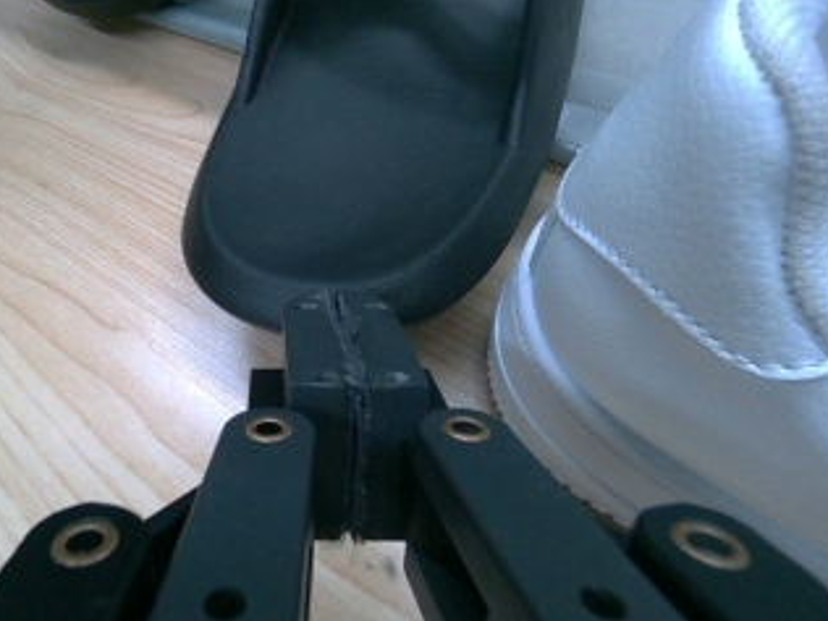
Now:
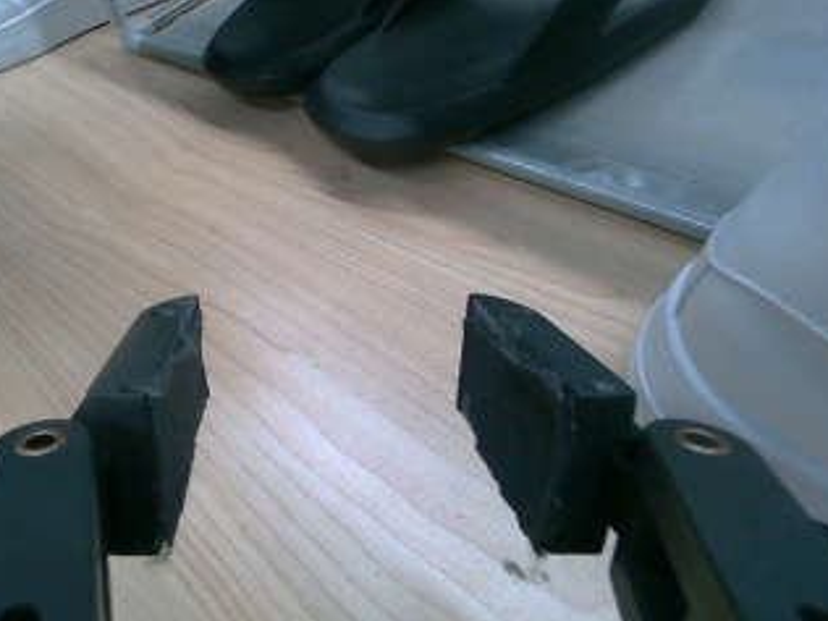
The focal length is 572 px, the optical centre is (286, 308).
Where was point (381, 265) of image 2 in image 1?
hidden
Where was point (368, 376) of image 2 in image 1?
[205, 354]
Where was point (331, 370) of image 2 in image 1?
[164, 350]
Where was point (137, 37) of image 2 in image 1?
out of view
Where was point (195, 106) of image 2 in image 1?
[33, 32]
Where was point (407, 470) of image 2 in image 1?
hidden
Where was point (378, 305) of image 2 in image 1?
hidden
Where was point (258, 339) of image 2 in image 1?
[84, 316]
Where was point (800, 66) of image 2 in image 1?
out of view
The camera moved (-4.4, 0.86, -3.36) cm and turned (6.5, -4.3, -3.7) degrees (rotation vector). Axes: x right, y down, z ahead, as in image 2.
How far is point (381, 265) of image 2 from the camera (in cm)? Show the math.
Match in image 1: hidden, so can't triangulate
Depth by eye ≈ 24.5 cm
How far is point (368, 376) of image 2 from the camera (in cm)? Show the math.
Match in image 1: (205, 354)
Lens distortion: small
Without the rotation = (205, 354) rotated by (-6.5, 4.3, 3.7) degrees = (243, 416)
Shift in x = 243 - 368 = -125 px
Pixels from centre = 243 - 286 = -43 px
Depth = (focal length · move right - pixels from centre · move ahead) / shift = (572 · (-4.4) - (-43) · (-3.36)) / (-125) = (-2516.8 - 144.48) / (-125) = -2661.28 / (-125) = 21.3 cm
